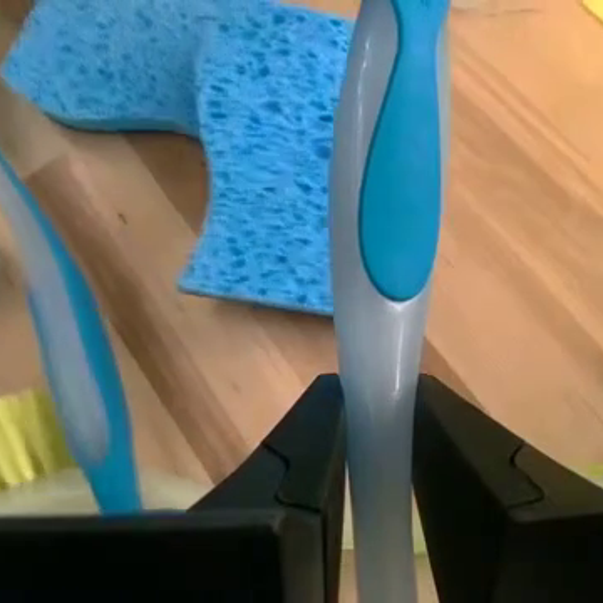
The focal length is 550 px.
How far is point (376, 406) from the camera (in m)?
0.093
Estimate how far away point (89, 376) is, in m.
0.166
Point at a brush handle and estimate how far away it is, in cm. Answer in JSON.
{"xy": [389, 156], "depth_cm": 8.9}
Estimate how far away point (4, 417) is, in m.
0.164
